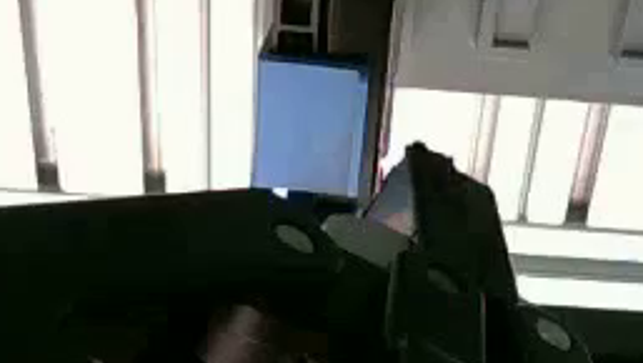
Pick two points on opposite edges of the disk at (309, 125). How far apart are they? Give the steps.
Real size ≈ 2.1 cm
Endpoints: (257, 123), (366, 129)
Size in the image = √((366 − 257)² + (129 − 123)²) = 109 px
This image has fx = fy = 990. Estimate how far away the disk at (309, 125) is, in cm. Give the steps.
Distance from the camera = focal length × real size / size in the image = 990 × 2.1 / 109 = 19.1 cm
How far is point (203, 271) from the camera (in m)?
0.101
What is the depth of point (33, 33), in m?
0.337
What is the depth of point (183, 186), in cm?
36.9
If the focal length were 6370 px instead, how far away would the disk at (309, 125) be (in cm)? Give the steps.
Distance from the camera = focal length × real size / size in the image = 6370 × 2.1 / 109 = 122.7 cm
